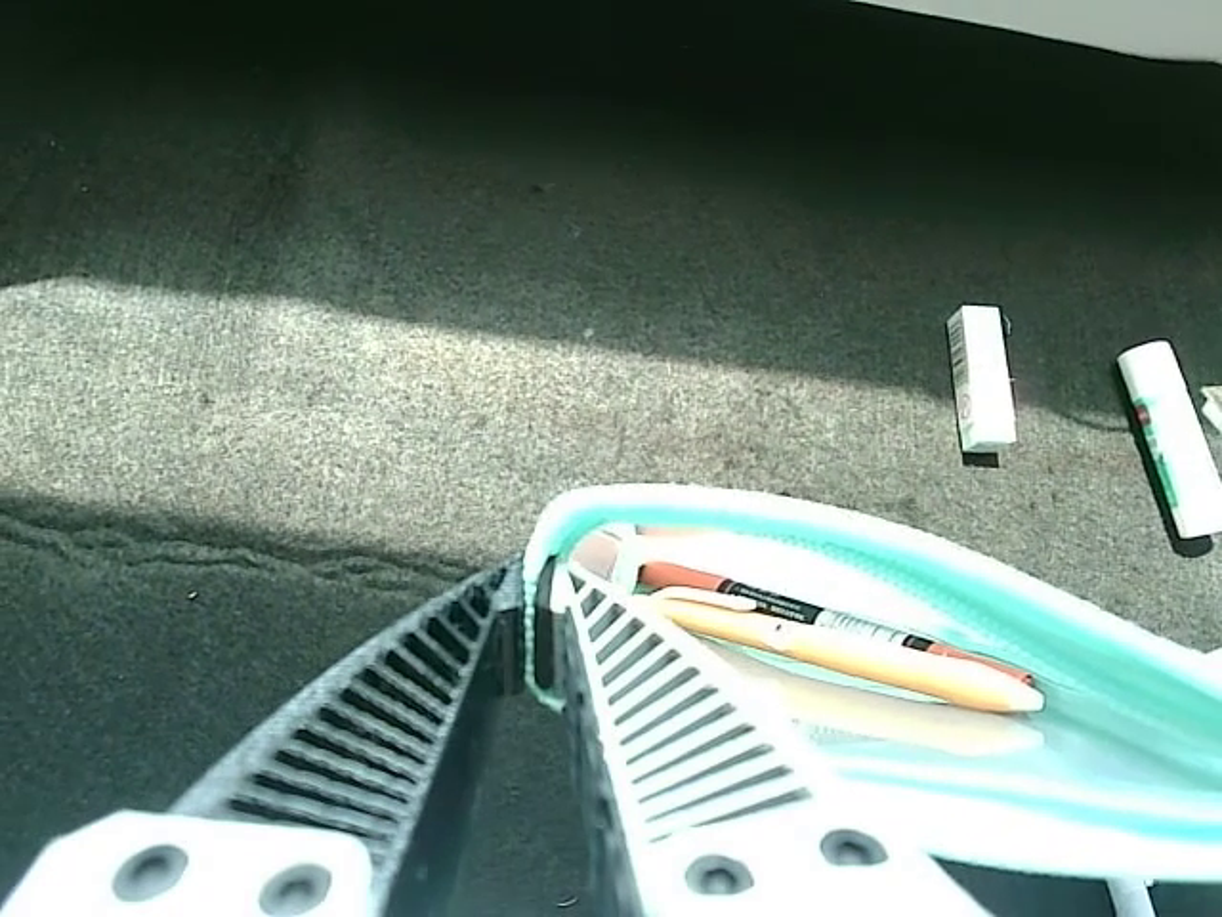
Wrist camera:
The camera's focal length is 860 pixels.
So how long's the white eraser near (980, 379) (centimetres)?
6.2
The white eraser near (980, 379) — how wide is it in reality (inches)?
0.9
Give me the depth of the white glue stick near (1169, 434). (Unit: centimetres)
33.6
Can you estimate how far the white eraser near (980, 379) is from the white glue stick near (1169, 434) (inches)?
3.0
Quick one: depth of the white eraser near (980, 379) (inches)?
13.2
